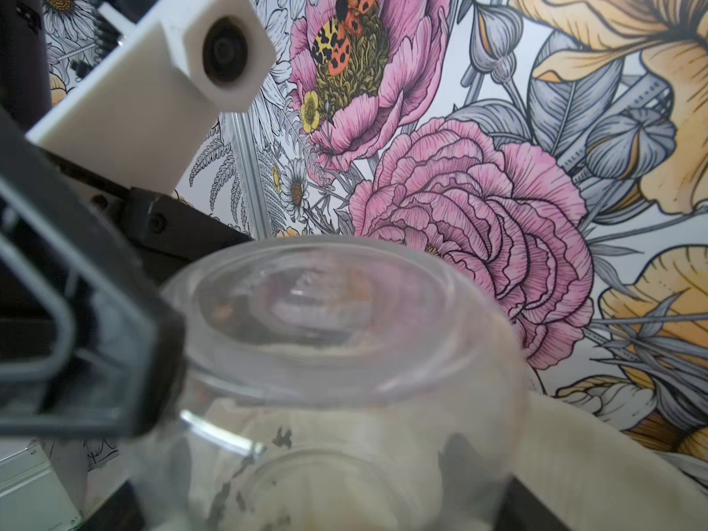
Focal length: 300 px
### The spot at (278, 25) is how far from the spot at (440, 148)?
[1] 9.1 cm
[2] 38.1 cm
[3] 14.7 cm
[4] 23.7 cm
2

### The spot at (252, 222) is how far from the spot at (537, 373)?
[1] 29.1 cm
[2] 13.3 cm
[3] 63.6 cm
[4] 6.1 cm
3

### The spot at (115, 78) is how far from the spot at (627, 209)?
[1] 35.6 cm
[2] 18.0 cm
1

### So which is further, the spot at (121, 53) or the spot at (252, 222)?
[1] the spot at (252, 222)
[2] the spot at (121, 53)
1

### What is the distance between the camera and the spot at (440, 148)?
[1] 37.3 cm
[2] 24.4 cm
1

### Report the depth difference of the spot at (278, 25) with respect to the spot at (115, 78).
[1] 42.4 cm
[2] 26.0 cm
1

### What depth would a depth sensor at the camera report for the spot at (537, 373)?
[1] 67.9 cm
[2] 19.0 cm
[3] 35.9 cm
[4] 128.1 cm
3

